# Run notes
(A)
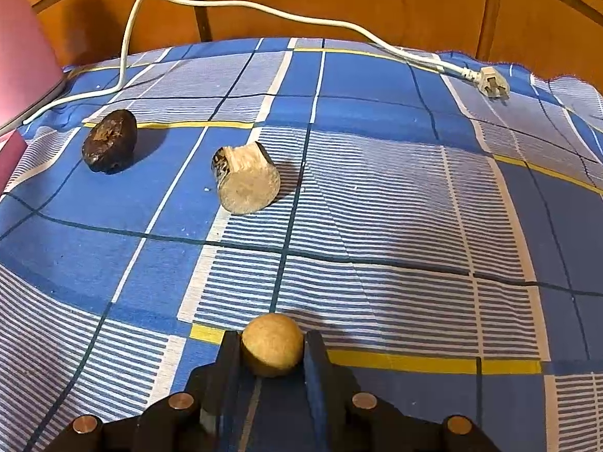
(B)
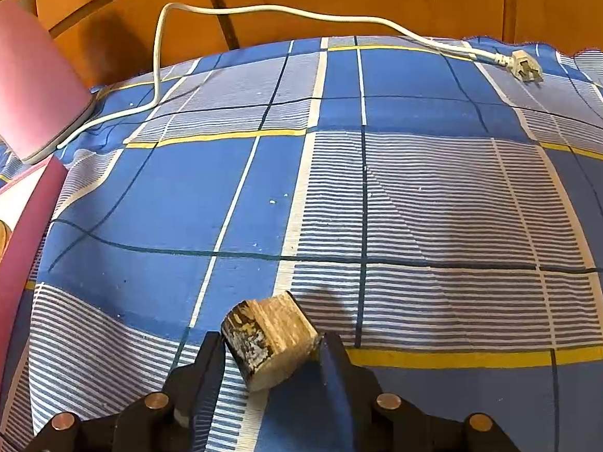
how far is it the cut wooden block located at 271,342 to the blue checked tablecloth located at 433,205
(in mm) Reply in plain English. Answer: Roughly 115 mm.
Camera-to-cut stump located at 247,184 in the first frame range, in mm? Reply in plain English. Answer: 152 mm.
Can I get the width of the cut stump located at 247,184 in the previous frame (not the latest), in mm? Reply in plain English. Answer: Somewhere near 31 mm.
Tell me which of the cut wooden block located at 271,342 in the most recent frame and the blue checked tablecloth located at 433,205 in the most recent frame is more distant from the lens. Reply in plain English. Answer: The blue checked tablecloth is the more distant one.
